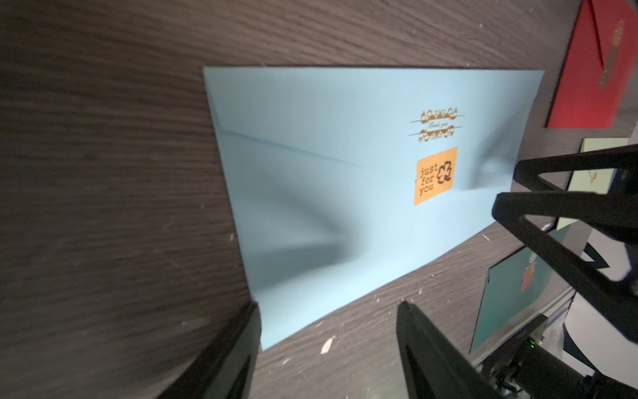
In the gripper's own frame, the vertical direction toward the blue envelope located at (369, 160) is up.
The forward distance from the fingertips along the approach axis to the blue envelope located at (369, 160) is 0.037 m.
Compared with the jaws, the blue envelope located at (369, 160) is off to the right.
